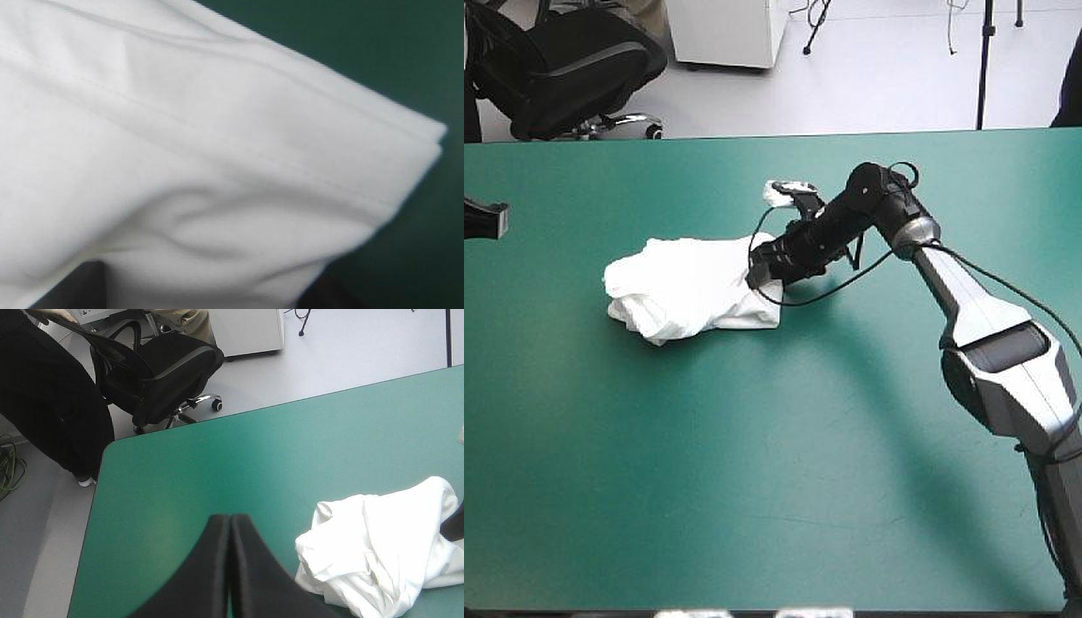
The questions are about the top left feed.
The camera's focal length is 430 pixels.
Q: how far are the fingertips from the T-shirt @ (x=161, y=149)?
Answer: 4.4 centimetres
